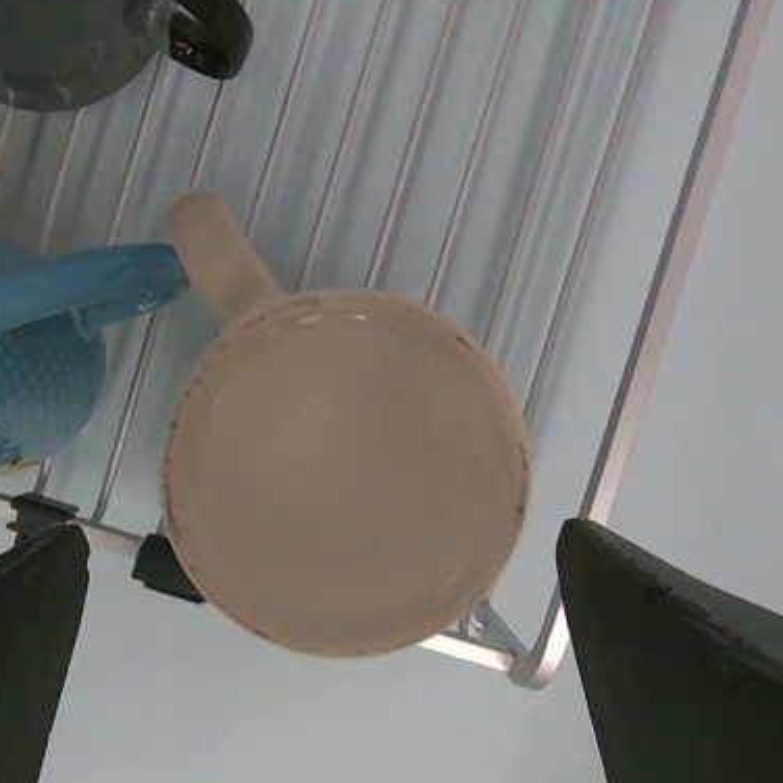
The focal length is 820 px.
Between the dish rack at (417, 136) and the cream mug at (344, 484), the one farther from the gripper's fingertips is the dish rack.
The horizontal direction the handle at (223, 265) must move in the image to reach the cream mug at (344, 484) is right.
the dish rack at (417, 136) is the destination; in depth from the camera, the handle at (223, 265) goes farther
The way the handle at (223, 265) must go, vertically in the frame, to land at the cream mug at (344, 484) is down.
